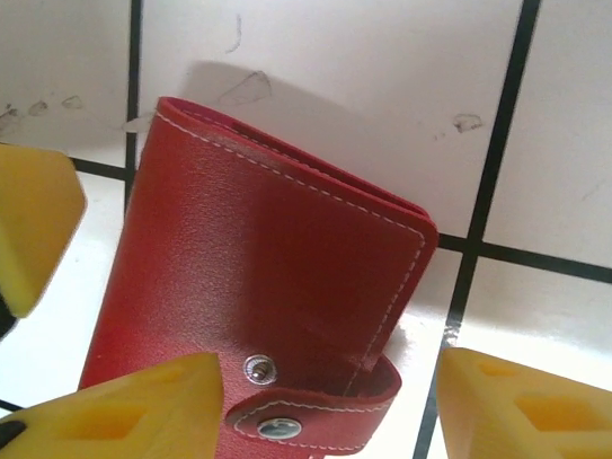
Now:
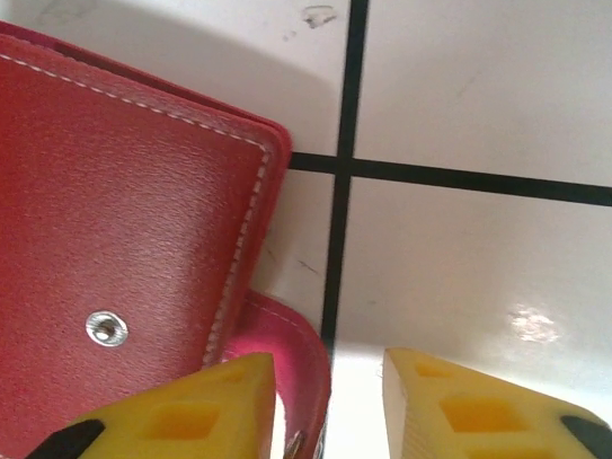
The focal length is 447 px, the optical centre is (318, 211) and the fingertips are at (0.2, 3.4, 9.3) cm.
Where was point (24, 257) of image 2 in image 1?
[198, 304]
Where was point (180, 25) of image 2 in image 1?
[343, 117]
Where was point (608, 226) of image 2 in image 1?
out of view
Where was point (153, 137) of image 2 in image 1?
[331, 218]
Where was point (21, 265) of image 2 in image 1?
[194, 312]
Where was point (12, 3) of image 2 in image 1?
[200, 87]
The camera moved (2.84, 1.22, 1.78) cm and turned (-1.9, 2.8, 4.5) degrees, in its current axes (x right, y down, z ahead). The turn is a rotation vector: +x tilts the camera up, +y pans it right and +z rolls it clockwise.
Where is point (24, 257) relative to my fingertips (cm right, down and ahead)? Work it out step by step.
Same point in image 1: (198, 304)
Lens distortion: small
With the camera's turn undone = (198, 304) rotated by (1.9, -2.8, -4.5) degrees = (182, 300)
Parallax in x = 182 - 24 = 158 px
Pixels from centre = 182 - 318 = -136 px
Depth = (focal length * move right - pixels from centre * move ahead) / parallax = (447 * 2.84 - (-136) * 1.78) / 158 = (1269.48 - (-242.08)) / 158 = 1511.56 / 158 = 9.6 cm
Right of the camera = (x - centre x) * depth / focal length = (24 - 318) * 9.6 / 447 = -6.3 cm
Down from the camera = (y - centre y) * depth / focal length = (257 - 211) * 9.6 / 447 = 1.0 cm
Offset = (right, down, depth) - fingertips = (-6.3, 1.0, 9.6) - (0.2, 3.4, 9.3) = (-6.5, -2.4, 0.3) cm
If I closed now, would that point be between the fingertips? no
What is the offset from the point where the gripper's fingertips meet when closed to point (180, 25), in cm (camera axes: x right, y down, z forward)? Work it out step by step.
Same point in image 1: (343, 117)
Lens distortion: small
With the camera's turn undone = (343, 117) rotated by (1.9, -2.8, -4.5) degrees = (313, 101)
Parallax in x = 313 - 180 = 133 px
Pixels from centre = 313 - 318 = -5 px
Depth = (focal length * move right - pixels from centre * move ahead) / parallax = (447 * 2.84 - (-5) * 1.78) / 133 = (1269.48 - (-8.9)) / 133 = 1278.38 / 133 = 9.6 cm
Right of the camera = (x - centre x) * depth / focal length = (180 - 318) * 9.6 / 447 = -3.0 cm
Down from the camera = (y - centre y) * depth / focal length = (25 - 211) * 9.6 / 447 = -4.0 cm
Offset = (right, down, depth) - fingertips = (-3.0, -4.0, 9.6) - (0.2, 3.4, 9.3) = (-3.2, -7.4, 0.3) cm
If I closed now, would that point be between the fingertips? no
